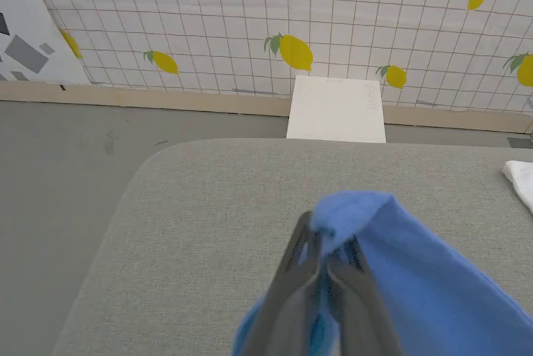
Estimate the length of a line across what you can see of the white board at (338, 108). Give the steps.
Real size ≈ 22.0 cm
Edge pixels: (291, 106), (382, 111)
Apparent size = √((382 − 291)² + (111 − 106)²) = 91 px
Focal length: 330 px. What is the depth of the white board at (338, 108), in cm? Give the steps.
Distance = focal length × real size ÷ apparent size = 330 × 22.0 ÷ 91 = 79.8 cm
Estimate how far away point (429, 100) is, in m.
0.917
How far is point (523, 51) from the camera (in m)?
0.791
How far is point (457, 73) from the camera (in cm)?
84.8
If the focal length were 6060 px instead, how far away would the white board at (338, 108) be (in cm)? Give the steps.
Distance = focal length × real size ÷ apparent size = 6060 × 22.0 ÷ 91 = 1465.1 cm
